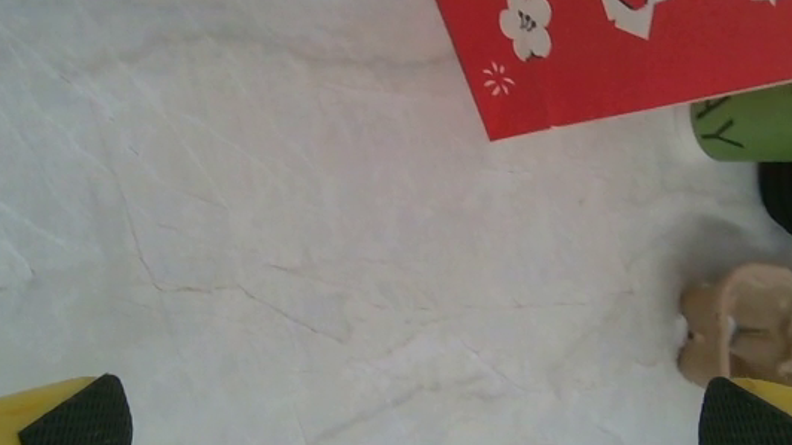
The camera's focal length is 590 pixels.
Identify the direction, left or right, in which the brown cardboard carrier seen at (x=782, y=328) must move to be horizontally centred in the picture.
left

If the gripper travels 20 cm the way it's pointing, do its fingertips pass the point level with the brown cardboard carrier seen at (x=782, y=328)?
no

